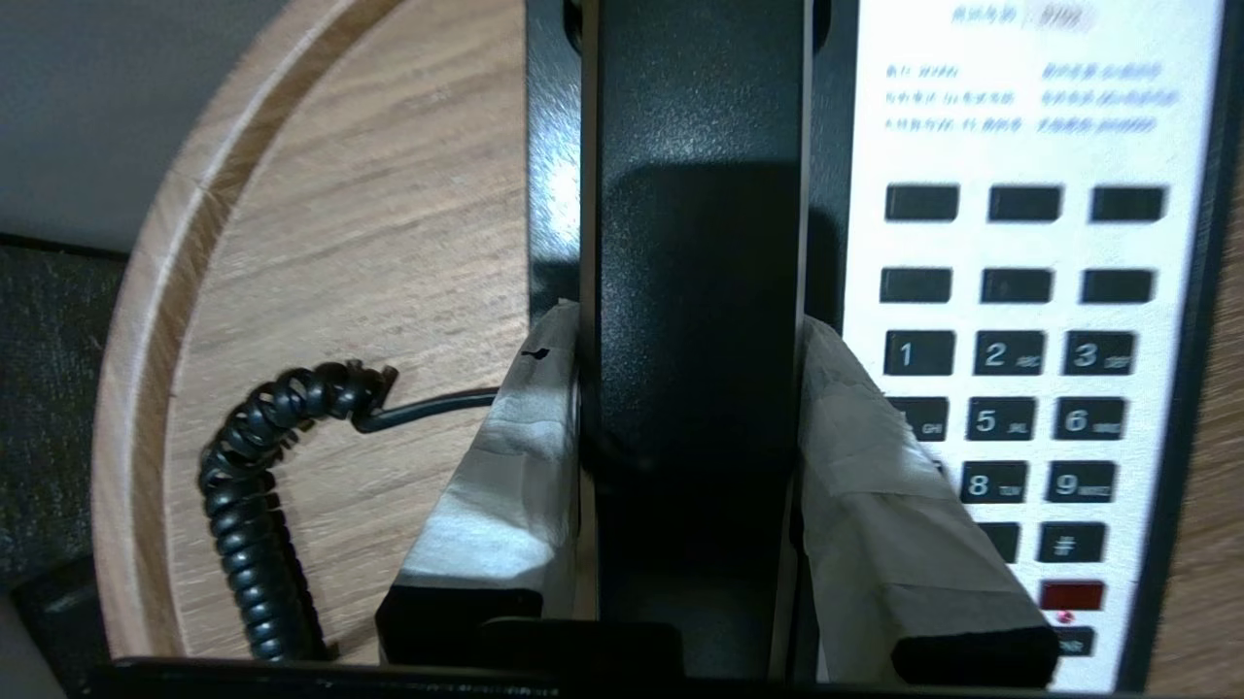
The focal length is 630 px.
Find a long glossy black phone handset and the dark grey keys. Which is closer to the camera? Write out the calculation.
Long glossy black phone handset: at (696, 242), depth ≈ 11.1 cm
Dark grey keys: at (1010, 353), depth ≈ 13.8 cm
Comparison: 11.1 < 13.8
Closer to the camera: long glossy black phone handset
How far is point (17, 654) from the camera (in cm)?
43.2
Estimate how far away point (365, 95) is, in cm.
17.8
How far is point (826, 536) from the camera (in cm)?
9.5
